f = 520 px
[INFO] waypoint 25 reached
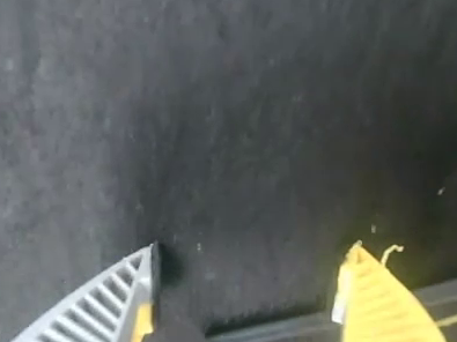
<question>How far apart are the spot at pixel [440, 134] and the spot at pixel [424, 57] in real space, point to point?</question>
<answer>~1.9cm</answer>
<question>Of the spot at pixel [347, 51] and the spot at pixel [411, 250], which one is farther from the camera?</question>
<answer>The spot at pixel [411, 250] is further.</answer>
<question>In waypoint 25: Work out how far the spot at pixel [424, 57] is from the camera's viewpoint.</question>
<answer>Looks like 11.7cm.</answer>
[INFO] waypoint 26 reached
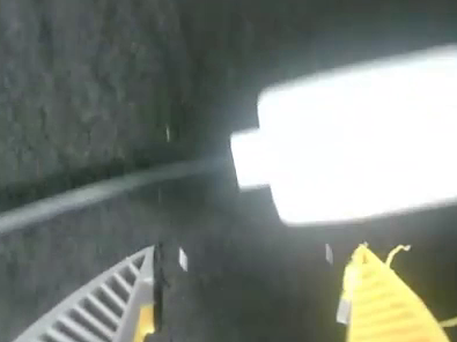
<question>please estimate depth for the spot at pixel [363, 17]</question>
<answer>Around 13.0cm.</answer>
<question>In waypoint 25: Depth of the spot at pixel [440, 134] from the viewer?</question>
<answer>I'd say 12.4cm.</answer>
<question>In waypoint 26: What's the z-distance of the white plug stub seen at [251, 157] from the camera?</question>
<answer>I'd estimate 13.0cm.</answer>
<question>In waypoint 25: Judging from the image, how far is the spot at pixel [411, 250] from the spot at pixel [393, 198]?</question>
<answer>The distance is about 1.6cm.</answer>
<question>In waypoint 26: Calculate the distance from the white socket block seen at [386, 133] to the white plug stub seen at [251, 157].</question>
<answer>About 3.2cm.</answer>
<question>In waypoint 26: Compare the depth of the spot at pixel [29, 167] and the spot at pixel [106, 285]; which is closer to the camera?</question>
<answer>The spot at pixel [106, 285] is closest.</answer>
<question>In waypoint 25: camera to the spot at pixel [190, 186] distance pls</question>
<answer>It's roughly 12.9cm from the lens.</answer>
